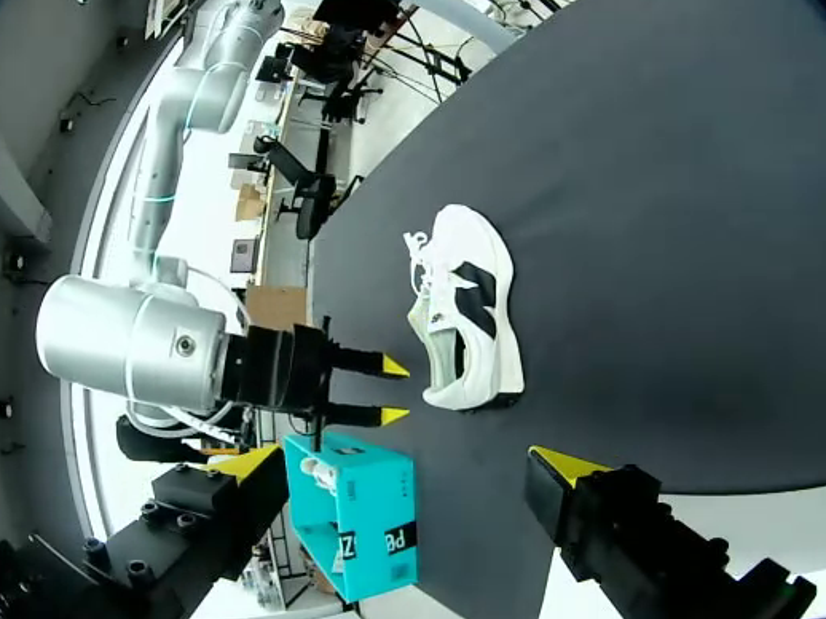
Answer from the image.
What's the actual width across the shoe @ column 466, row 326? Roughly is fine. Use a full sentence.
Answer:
The estimated width of the shoe @ column 466, row 326 is 5 inches.
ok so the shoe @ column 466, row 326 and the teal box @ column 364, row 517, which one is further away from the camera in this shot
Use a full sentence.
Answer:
Of the two, the shoe @ column 466, row 326 and the teal box @ column 364, row 517, the farther is the teal box.
